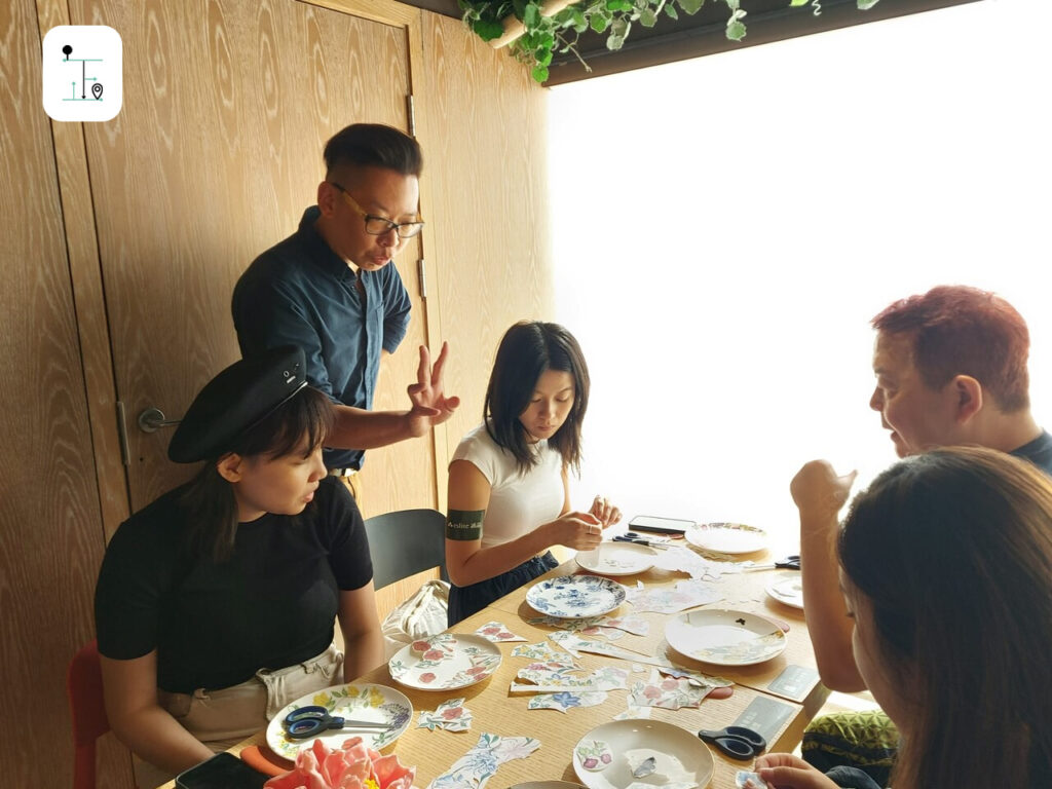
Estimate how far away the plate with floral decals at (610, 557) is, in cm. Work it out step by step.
Edges: (575, 556), (655, 562)
Actual span ≈ 18.4 cm
Span in the image = √((655 - 575)² + (562 - 556)²) = 80 px
Focal length ≈ 740 px
Distance from the camera = focal length × actual span / span in the image = 740 × 18.4 / 80 = 170.2 cm
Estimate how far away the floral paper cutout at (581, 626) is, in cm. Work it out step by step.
Edges: (528, 619), (650, 628)
Actual span ≈ 23.1 cm
Span in the image = √((650 - 528)² + (628 - 619)²) = 122 px
Distance from the camera = focal length × actual span / span in the image = 740 × 23.1 / 122 = 140.1 cm
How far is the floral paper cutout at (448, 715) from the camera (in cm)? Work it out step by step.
Edges: (416, 722), (472, 716)
Actual span ≈ 8.5 cm
Span in the image = √((472 - 416)² + (722 - 716)²) = 56 px
Distance from the camera = focal length × actual span / span in the image = 740 × 8.5 / 56 = 112.3 cm
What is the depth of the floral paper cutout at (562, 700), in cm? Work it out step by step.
Edges: (527, 702), (605, 701)
Actual span ≈ 11.8 cm
Span in the image = √((605 - 527)² + (702 - 701)²) = 78 px
Distance from the camera = focal length × actual span / span in the image = 740 × 11.8 / 78 = 111.9 cm
